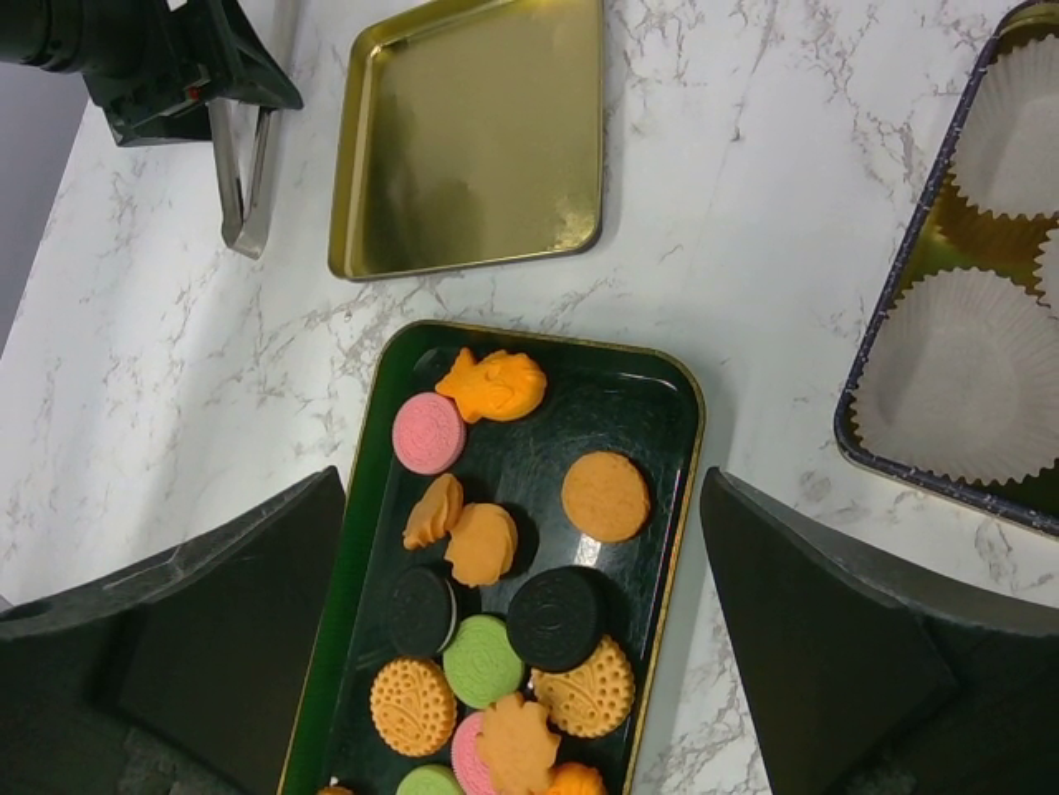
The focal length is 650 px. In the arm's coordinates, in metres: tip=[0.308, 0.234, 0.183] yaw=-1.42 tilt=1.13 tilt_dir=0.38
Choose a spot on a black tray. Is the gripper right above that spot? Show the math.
Black tray: at (672, 496)
Spot straight below the gripper: (677, 514)
Gap right in the image ≈ -0.002 m
Gap up in the image ≈ 0.008 m
Image right, in the arm's axes = (cos(yaw), sin(yaw)) = (cos(-1.42), sin(-1.42)) = (0.150, -0.989)
Image up, in the arm's axes = (-sin(yaw), cos(yaw)) = (0.989, 0.150)
Move = gap right × image right + gap up × image up = -0.002 × (0.150, -0.989) + 0.008 × (0.989, 0.150) = (0.008, 0.003) m
Goal = tip + move = (0.308, 0.234) + (0.008, 0.003) = (0.316, 0.237) m
Length of the move = √(0.008² + 0.003²) = 0.009 m
Lined up (within 0.02 m)? 0.009 < 0.02, so yes
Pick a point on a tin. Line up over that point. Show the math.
Tin: at (924, 216)
Spot straight below the gripper: (677, 514)
Gap right in the image ≈ 0.105 m
Gap up in the image ≈ 0.101 m
Image right, in the arm's axes = (cos(yaw), sin(yaw)) = (cos(-1.42), sin(-1.42)) = (0.150, -0.989)
Image up, in the arm's axes = (-sin(yaw), cos(yaw)) = (0.989, 0.150)
Move = gap right × image right + gap up × image up = 0.105 × (0.150, -0.989) + 0.101 × (0.989, 0.150) = (0.116, -0.089) m
Goal = tip + move = (0.308, 0.234) + (0.116, -0.089) = (0.424, 0.145) m
Length of the move = √(0.116² + (-0.089)²) = 0.146 m
Lined up before moving (within 0.02 m)? 0.146 ≥ 0.02, so no
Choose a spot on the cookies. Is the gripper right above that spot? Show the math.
Cookies: at (512, 613)
Spot straight below the gripper: (677, 514)
Gap right in the image ≈ -0.076 m
Gap up in the image ≈ -0.044 m
Image right, in the arm's axes = (cos(yaw), sin(yaw)) = (cos(-1.42), sin(-1.42)) = (0.150, -0.989)
Image up, in the arm's axes = (-sin(yaw), cos(yaw)) = (0.989, 0.150)
Move = gap right × image right + gap up × image up = -0.076 × (0.150, -0.989) + (-0.044) × (0.989, 0.150) = (-0.055, 0.069) m
Goal = tip + move = (0.308, 0.234) + (-0.055, 0.069) = (0.253, 0.303) m
Length of the move = √((-0.055)² + 0.069²) = 0.088 m
Lined up (within 0.02 m)? 0.088 ≥ 0.02, so no
